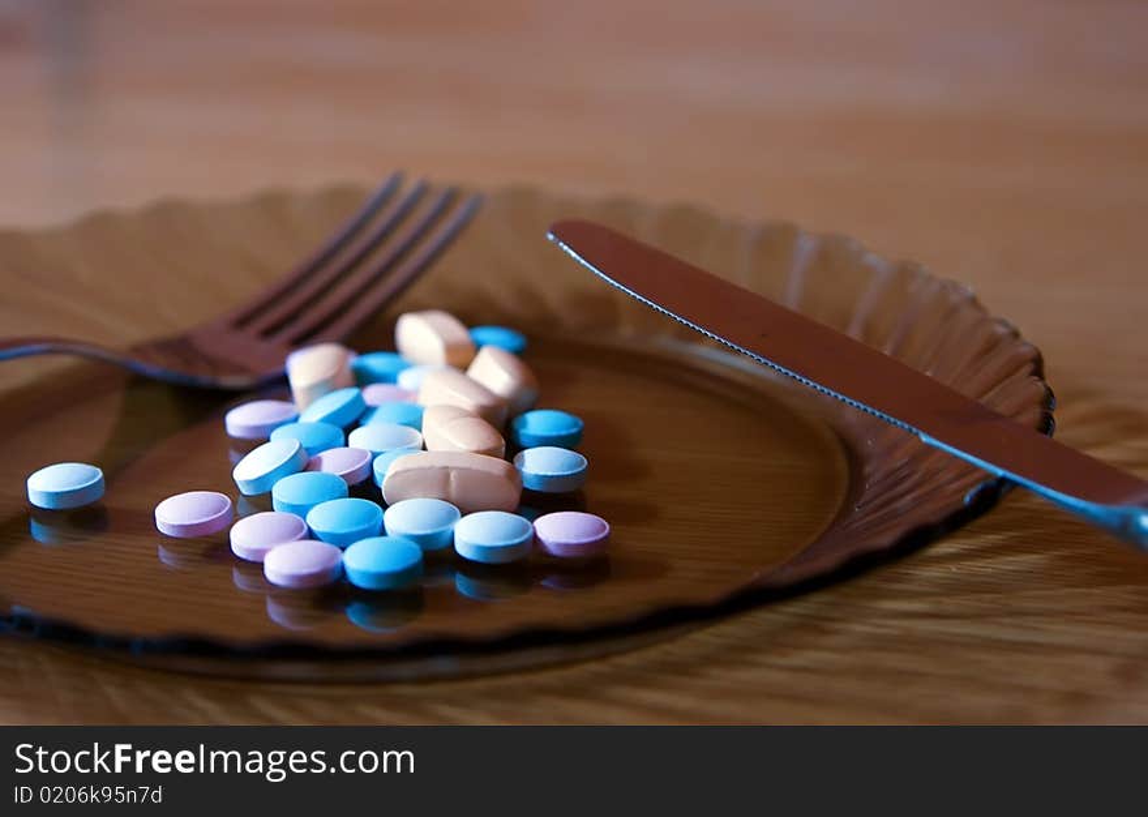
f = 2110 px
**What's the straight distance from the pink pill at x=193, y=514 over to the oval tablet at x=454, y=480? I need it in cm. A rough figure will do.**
4 cm

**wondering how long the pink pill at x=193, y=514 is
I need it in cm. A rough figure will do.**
1 cm

